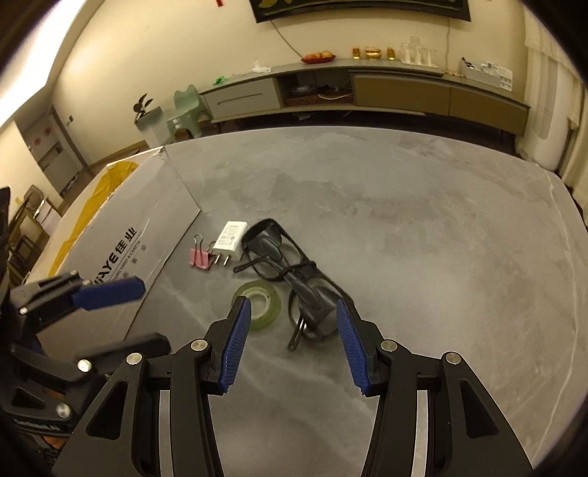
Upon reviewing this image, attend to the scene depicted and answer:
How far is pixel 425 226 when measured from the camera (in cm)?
22.5

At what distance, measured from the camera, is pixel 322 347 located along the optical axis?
17.7 cm

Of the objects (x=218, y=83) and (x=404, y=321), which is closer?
(x=404, y=321)

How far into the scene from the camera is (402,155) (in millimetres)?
313

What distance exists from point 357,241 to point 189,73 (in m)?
2.257

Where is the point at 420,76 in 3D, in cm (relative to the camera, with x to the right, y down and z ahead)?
(71.1, -91.5, 83.6)

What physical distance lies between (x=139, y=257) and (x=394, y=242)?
0.299 m

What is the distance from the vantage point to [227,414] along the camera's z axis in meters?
0.152

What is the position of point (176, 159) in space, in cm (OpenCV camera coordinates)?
(-30.1, -22.0, 51.2)

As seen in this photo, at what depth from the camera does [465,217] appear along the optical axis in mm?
218

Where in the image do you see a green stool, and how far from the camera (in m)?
(185, 109), 1.618 m

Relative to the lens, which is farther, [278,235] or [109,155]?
[109,155]

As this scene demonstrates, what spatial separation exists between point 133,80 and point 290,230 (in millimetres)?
2889

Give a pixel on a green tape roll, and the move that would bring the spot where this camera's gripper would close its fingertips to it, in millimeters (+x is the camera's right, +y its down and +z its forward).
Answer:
(263,302), offset (-28, 22, 86)

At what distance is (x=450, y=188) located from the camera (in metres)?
0.250

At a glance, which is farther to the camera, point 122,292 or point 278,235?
point 278,235

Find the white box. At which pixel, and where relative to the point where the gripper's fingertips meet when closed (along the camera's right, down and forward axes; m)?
(121, 250), offset (-0.199, -0.028, 0.082)

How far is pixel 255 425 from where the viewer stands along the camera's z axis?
0.468ft

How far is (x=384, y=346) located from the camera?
0.076 meters

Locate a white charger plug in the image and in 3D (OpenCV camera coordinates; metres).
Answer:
(231, 240), at (-0.067, -0.002, 0.248)

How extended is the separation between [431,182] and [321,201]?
0.531 ft
